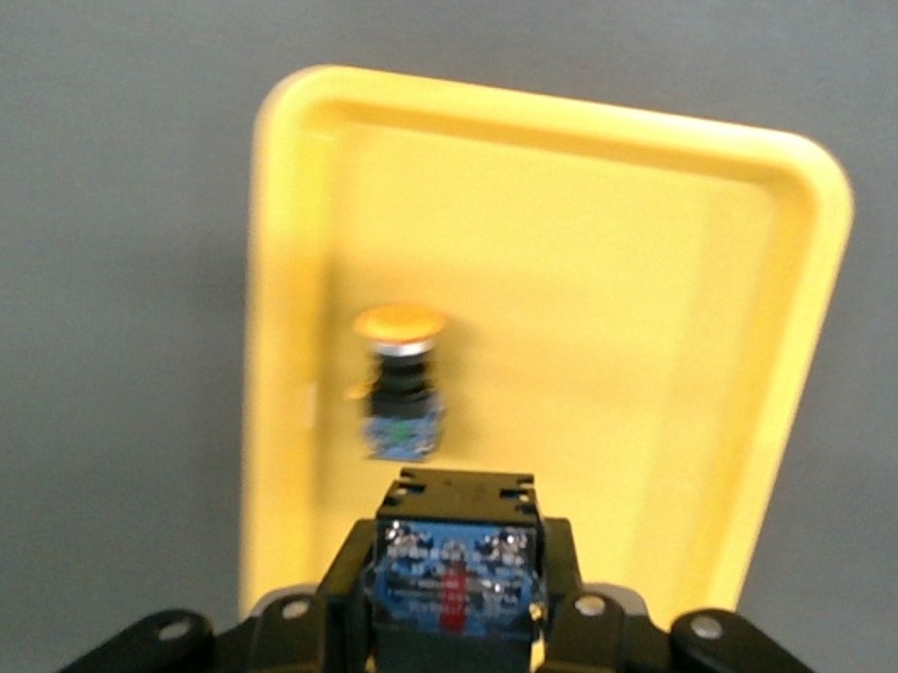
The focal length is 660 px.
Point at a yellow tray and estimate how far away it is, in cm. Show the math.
Position in the image: (629, 268)
Opposite edges: (248, 336), (809, 359)
Size in pixels = √((809 − 248)² + (359 − 336)²) = 561 px
Physical size ≈ 27.0 cm
Distance = focal length × physical size / size in pixels = 660 × 27.0 / 561 = 31.8 cm
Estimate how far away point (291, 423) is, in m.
0.352
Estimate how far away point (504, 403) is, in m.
0.352
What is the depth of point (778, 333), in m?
0.303
